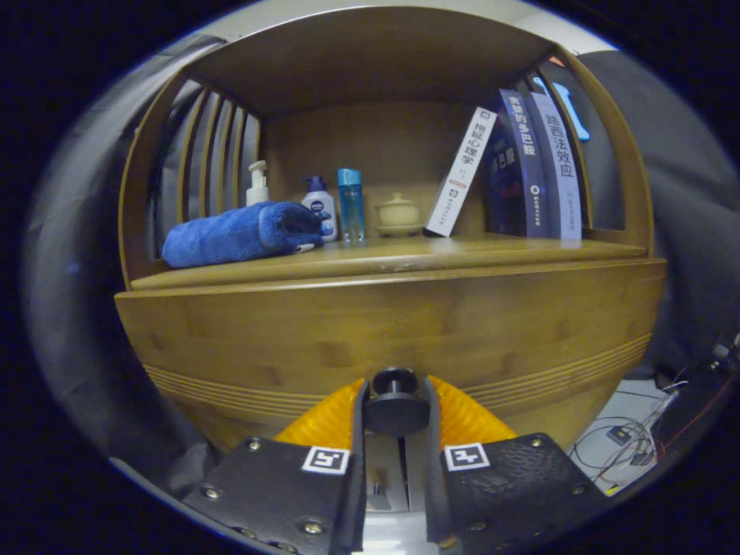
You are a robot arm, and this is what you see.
Q1. I'm trying to tell which is farther from the camera, the white pump bottle at <256, 183> or point <189, 220>.
[1] point <189, 220> [2] the white pump bottle at <256, 183>
A1. 2

Q2. The saucer at <399, 231> or point <341, 142>: which one is farther away from the camera?
[1] point <341, 142> [2] the saucer at <399, 231>
A2. 1

Q3. Calculate the distance from the rolled blue towel at <238, 230> to the white pump bottle at <256, 183>.
[1] 394 mm [2] 145 mm [3] 88 mm [4] 239 mm
A3. 4

Q4. Which is the far one, point <207, 175> or the rolled blue towel at <238, 230>?
[1] point <207, 175> [2] the rolled blue towel at <238, 230>
A4. 1

Q5. I need to know: is the slim blue bottle at <351, 203> over 280 mm from the camera?
[1] No [2] Yes
A5. 2

Q6. Based on this photo, what's the distance between the wooden cabinet at <391, 324> and the dark cap at <314, 183>?
[1] 602 mm [2] 370 mm
A6. 2

